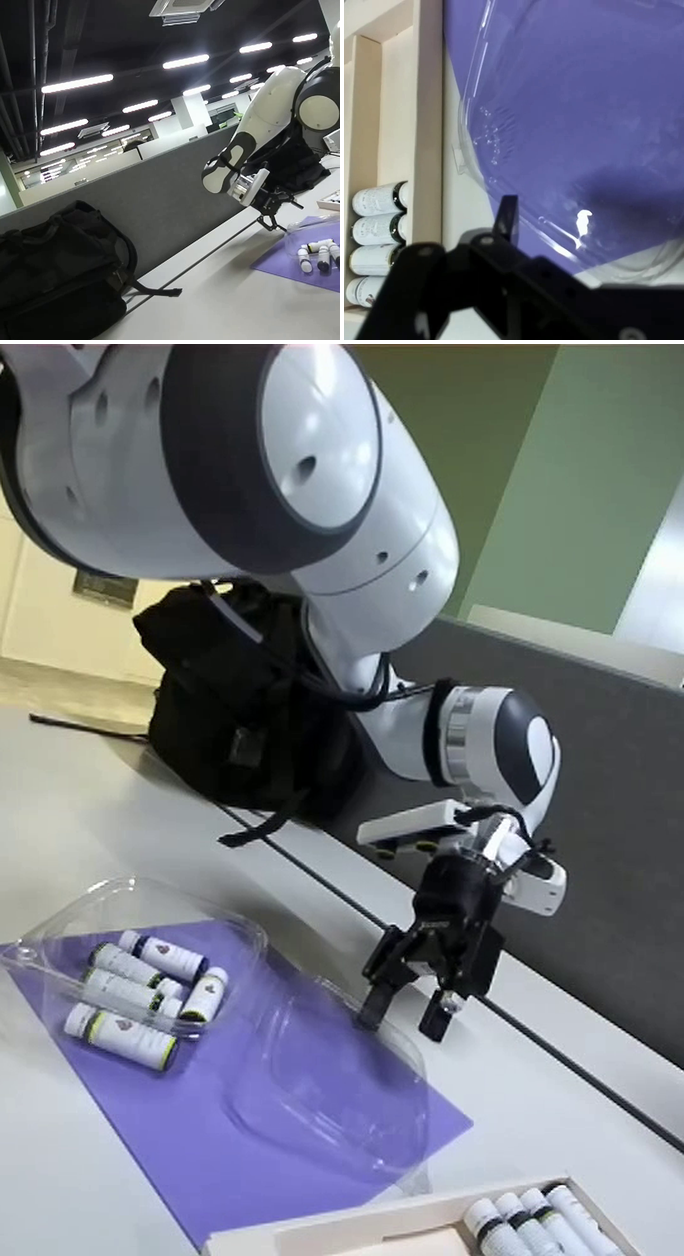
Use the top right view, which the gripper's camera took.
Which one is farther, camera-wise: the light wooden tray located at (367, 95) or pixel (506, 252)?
light wooden tray located at (367, 95)

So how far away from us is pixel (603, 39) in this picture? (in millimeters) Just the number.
207

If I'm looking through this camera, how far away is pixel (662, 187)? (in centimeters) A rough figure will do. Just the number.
17

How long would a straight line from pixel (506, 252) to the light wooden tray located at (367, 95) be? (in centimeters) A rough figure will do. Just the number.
28

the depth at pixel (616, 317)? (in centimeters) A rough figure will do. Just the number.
7

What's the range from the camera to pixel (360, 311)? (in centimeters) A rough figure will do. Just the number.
28

